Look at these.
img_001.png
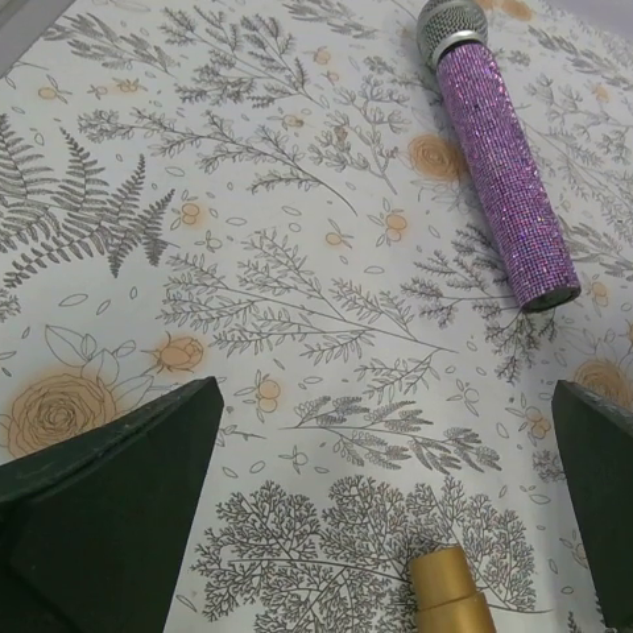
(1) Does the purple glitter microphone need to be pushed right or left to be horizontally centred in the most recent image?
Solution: Left
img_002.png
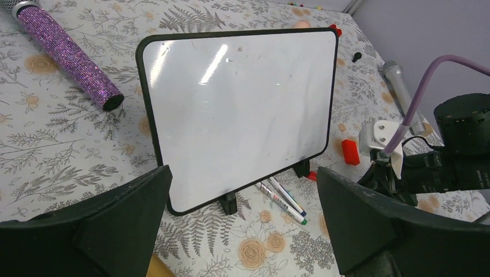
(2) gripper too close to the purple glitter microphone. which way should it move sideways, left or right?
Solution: Right
